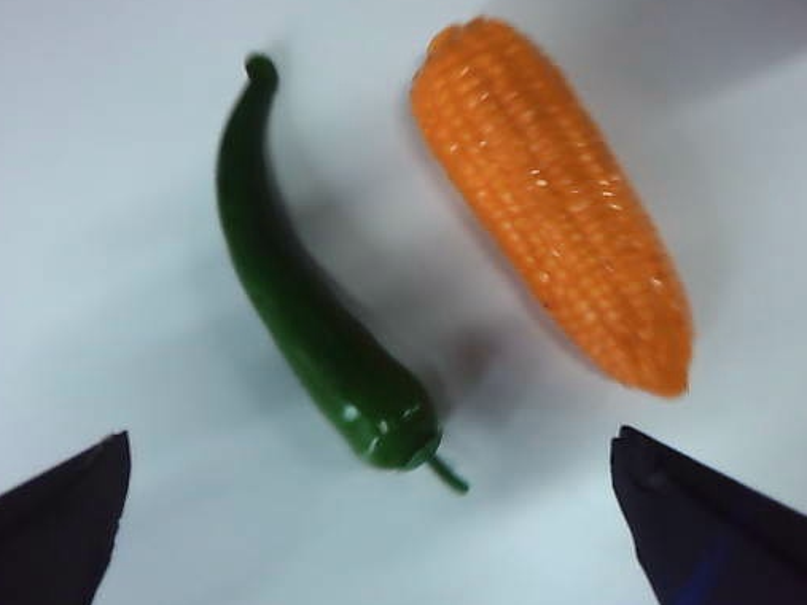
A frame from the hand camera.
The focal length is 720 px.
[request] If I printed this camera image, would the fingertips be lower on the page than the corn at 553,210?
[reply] Yes.
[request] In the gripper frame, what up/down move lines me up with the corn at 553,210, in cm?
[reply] Go 2.3cm up.
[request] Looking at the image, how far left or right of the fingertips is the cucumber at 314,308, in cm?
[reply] Roughly 1.9cm to the left.
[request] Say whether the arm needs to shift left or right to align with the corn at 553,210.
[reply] Right, no doubt.
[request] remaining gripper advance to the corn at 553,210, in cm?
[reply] Approximately 9.8cm.
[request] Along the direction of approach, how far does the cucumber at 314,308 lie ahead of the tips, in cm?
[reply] 10.6cm along the approach axis.
